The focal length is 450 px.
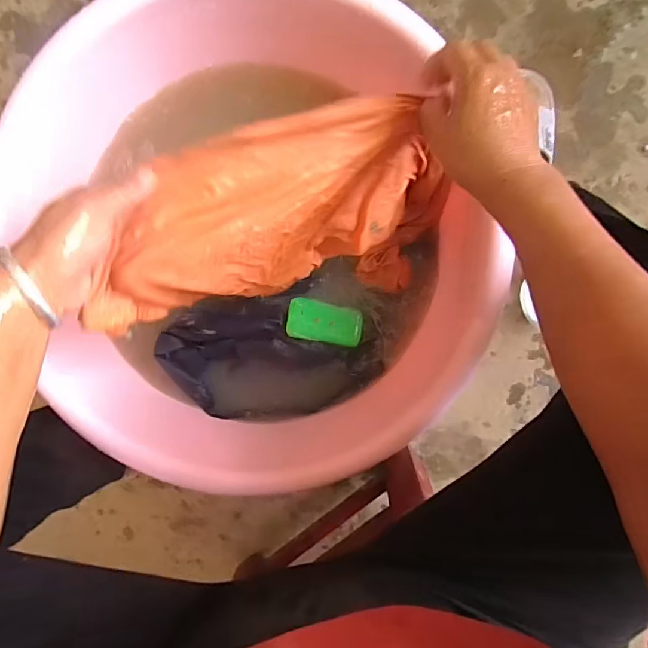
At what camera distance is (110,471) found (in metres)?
0.582

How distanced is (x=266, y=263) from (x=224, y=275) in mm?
47

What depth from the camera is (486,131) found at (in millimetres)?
320

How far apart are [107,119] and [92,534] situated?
0.641 meters

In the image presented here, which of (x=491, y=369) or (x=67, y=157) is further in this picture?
(x=491, y=369)

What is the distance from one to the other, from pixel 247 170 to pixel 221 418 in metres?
0.349

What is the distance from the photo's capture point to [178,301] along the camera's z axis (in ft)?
1.403

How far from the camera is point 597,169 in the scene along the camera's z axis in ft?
2.111

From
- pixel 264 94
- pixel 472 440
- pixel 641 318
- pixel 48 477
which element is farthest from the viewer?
pixel 472 440

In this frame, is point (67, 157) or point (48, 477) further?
point (67, 157)

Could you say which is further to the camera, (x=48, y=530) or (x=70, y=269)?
(x=48, y=530)

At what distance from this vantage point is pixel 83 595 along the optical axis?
1.232 feet

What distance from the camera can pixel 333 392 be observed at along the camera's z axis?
605 mm

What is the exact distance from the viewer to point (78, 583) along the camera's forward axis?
14.82 inches

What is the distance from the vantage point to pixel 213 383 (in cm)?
60.8

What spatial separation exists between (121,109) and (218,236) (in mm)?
330

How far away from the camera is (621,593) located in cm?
30.3

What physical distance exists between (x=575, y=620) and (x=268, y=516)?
0.503 metres

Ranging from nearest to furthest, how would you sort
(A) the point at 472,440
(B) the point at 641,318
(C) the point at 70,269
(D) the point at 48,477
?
1. (B) the point at 641,318
2. (C) the point at 70,269
3. (D) the point at 48,477
4. (A) the point at 472,440

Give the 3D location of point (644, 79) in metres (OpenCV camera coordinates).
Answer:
(0.452, -0.345, 0.628)

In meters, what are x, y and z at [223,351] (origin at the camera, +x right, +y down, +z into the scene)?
(-0.136, 0.037, 0.600)

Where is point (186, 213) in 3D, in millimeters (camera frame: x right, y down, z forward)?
(-107, -86, 347)

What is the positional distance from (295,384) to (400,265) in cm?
21.3
